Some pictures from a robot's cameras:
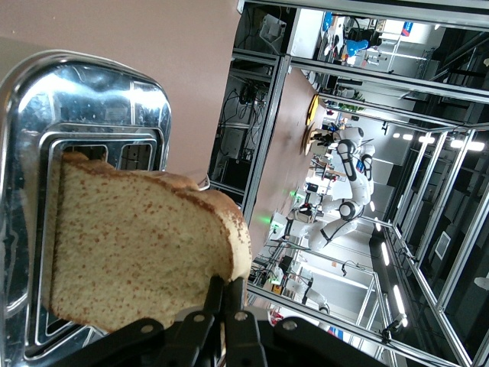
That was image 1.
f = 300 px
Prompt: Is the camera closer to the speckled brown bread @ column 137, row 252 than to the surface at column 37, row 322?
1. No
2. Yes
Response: 2

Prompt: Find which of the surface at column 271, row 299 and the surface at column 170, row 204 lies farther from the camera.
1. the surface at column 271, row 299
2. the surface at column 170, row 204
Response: 1

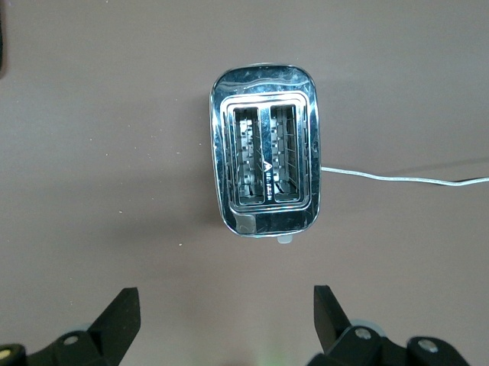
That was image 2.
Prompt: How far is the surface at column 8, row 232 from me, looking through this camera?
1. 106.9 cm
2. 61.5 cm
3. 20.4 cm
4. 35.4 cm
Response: 2

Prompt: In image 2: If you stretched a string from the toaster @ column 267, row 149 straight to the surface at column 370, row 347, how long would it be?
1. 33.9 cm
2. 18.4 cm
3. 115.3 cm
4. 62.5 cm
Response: 1

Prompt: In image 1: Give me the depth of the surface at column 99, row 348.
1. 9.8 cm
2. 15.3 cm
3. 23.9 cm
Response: 1

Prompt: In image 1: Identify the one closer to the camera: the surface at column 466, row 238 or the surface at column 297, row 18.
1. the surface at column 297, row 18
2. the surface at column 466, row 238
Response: 1

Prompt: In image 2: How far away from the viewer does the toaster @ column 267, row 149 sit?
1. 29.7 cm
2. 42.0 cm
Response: 2

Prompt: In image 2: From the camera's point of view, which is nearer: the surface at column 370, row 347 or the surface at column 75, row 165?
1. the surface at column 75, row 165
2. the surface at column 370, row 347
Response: 2

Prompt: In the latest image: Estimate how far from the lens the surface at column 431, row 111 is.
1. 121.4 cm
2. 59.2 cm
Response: 2

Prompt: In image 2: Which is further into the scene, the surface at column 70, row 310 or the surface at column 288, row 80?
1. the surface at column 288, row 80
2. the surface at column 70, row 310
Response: 2

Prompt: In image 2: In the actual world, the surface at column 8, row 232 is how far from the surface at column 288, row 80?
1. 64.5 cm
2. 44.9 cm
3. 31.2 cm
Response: 1

